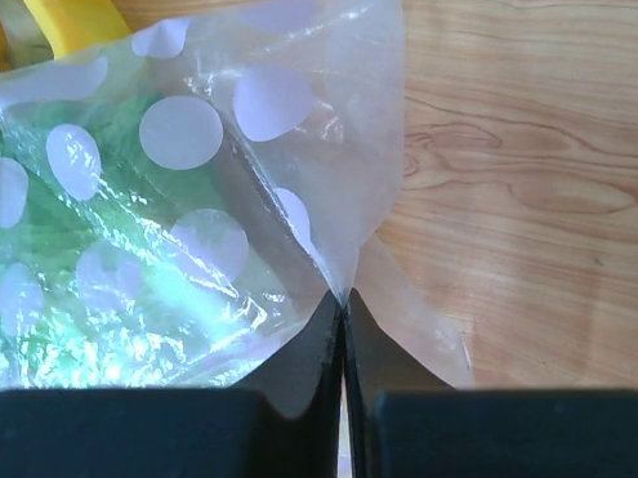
Which is at less depth: point (558, 331) or point (406, 272)?
[A] point (558, 331)
[B] point (406, 272)
Answer:
A
Which of these is closer to the viewer: point (307, 347) or point (197, 172)?
[A] point (197, 172)
[B] point (307, 347)
Answer:
B
What's the range from the camera to point (544, 16)?
[A] 83 millimeters
[B] 171 millimeters
Answer:
B
Point (561, 191) is how far from the camera?
[A] 85 millimeters
[B] 40 millimeters
[C] 382 millimeters
[D] 180 millimeters
Answer:
D
80 millimeters — is point (616, 287) closer than that to the camera?
[A] Yes
[B] No
Answer:
B
